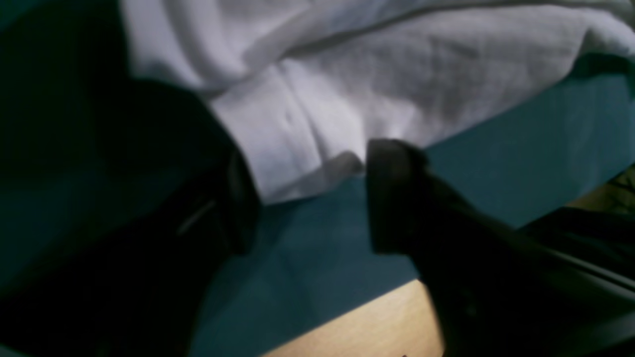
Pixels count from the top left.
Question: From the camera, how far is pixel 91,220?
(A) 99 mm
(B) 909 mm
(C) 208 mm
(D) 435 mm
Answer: (A) 99 mm

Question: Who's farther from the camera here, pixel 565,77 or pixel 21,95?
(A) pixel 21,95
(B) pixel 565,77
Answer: (B) pixel 565,77

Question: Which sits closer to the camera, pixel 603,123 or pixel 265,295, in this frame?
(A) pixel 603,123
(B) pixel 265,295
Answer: (B) pixel 265,295

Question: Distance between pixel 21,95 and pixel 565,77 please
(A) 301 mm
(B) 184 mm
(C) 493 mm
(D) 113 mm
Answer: (A) 301 mm

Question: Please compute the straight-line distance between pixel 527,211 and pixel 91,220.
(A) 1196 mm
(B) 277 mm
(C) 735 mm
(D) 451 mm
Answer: (B) 277 mm

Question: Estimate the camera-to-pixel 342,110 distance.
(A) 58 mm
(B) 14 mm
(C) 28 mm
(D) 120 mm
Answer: (D) 120 mm

